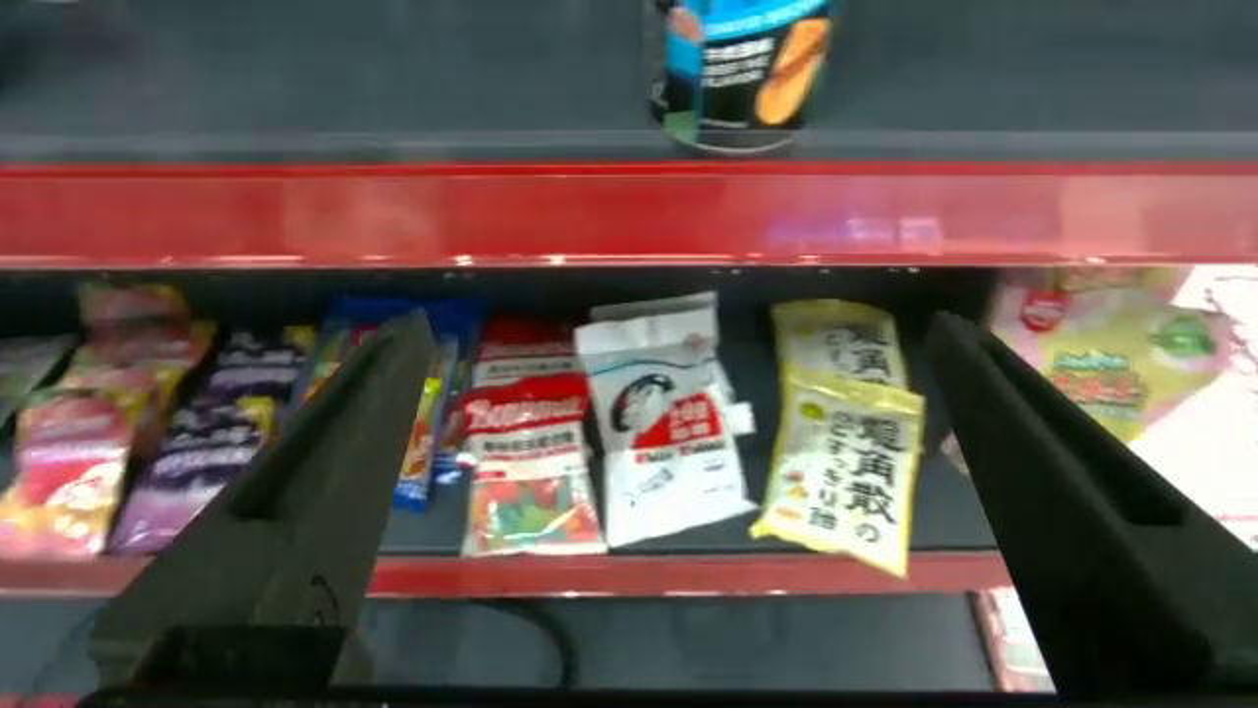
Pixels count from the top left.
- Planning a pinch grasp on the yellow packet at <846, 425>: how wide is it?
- 12.5 cm
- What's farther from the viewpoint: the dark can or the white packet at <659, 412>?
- the white packet
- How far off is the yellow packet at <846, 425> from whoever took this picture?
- 62.9 cm
